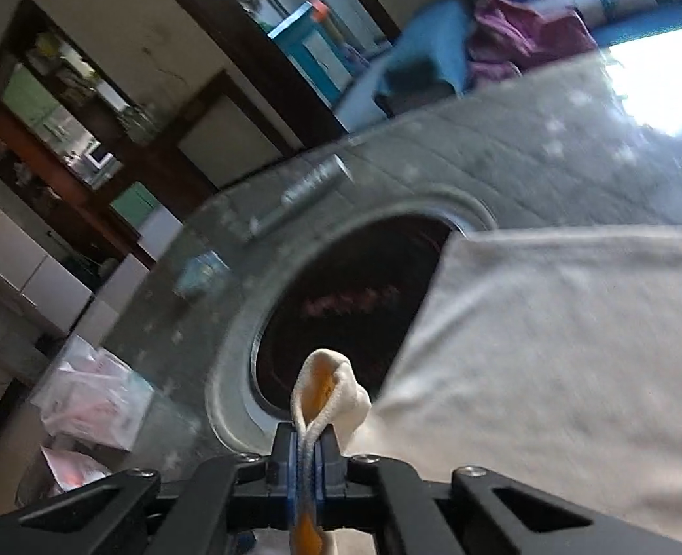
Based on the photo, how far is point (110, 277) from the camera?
12.220ft

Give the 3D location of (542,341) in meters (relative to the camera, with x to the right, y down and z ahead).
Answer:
(0.125, 0.037, 0.281)

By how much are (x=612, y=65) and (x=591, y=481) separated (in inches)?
17.58

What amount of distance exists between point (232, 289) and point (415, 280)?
0.283 meters

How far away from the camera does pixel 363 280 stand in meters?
0.454

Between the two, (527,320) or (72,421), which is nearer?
(527,320)

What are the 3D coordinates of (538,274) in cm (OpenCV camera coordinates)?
(13.7, -0.4, 31.9)

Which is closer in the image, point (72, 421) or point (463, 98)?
point (72, 421)

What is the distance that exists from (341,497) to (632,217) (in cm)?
31.1

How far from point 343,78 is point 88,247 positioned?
2.525 metres

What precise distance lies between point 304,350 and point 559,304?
23.1 centimetres

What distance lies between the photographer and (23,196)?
11.654 ft

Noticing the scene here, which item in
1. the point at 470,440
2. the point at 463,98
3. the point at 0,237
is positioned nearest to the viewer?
the point at 470,440

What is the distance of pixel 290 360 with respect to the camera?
43.7 centimetres

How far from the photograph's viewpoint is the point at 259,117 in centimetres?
235.6

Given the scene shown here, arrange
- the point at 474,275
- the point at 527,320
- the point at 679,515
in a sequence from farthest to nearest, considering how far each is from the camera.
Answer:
the point at 474,275 → the point at 527,320 → the point at 679,515

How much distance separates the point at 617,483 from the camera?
19.4 centimetres

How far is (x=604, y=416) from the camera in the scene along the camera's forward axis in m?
0.223

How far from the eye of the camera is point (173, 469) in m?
0.421

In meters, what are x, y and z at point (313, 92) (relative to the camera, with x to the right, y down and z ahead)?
(-0.135, -0.989, 2.453)

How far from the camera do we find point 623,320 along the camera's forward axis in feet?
0.827
